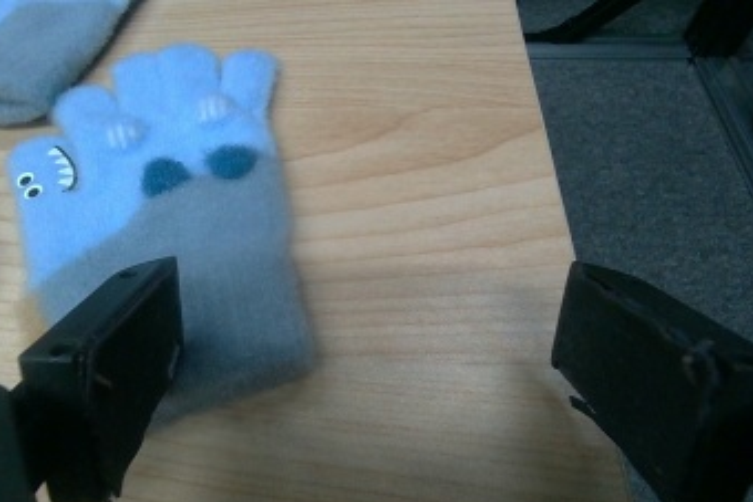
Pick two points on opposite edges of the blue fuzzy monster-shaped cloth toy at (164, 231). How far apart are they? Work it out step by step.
Real size: about 7.1 cm
Edge pixels: (25, 250), (289, 216)
Size in pixels = sqrt((289 - 25)^2 + (250 - 216)^2) = 266 px
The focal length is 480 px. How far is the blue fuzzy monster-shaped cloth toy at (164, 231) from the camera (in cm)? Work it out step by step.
Distance = focal length * real size / size in pixels = 480 * 7.1 / 266 = 12.8 cm
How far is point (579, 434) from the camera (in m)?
0.099
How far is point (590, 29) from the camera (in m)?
1.066
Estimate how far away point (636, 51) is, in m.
1.069
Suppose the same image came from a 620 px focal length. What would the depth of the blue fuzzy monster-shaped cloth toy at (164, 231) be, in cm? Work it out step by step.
Distance = focal length * real size / size in pixels = 620 * 7.1 / 266 = 16.5 cm
